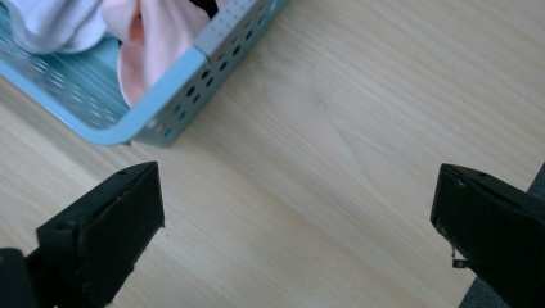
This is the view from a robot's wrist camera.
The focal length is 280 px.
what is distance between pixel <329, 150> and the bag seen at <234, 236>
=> no bag in view
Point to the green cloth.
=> green cloth not found
